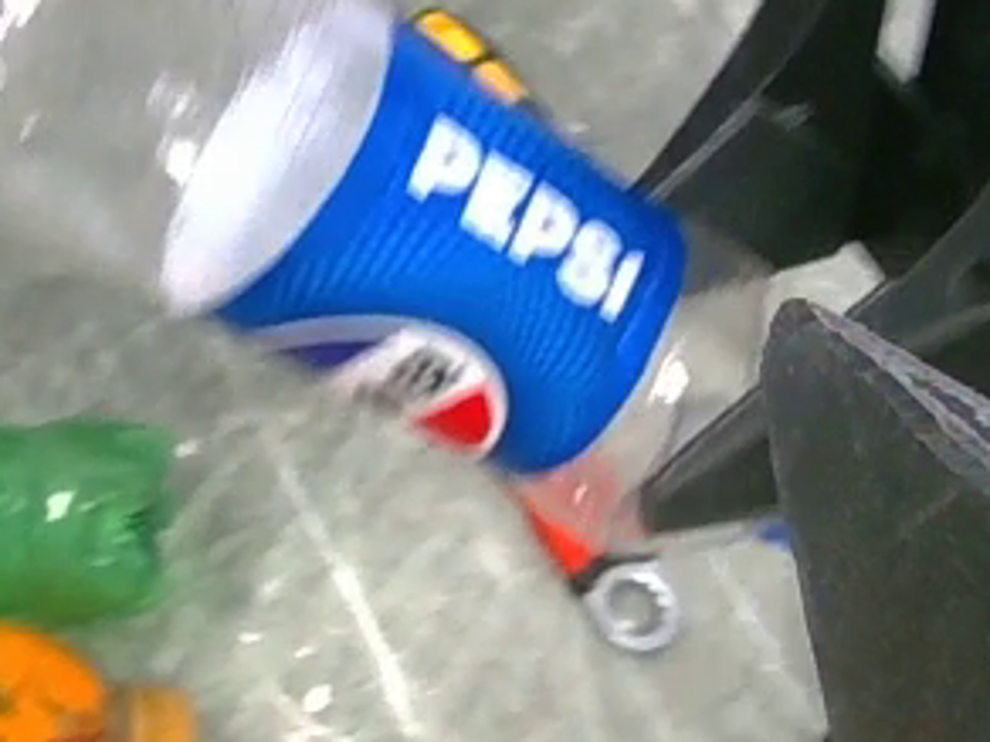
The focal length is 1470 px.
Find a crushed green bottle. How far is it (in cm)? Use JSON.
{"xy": [35, 503], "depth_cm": 42.3}
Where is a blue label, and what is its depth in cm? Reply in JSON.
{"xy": [466, 296], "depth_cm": 24.4}
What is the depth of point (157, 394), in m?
0.51
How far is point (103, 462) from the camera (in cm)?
43.1
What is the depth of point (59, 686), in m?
0.40
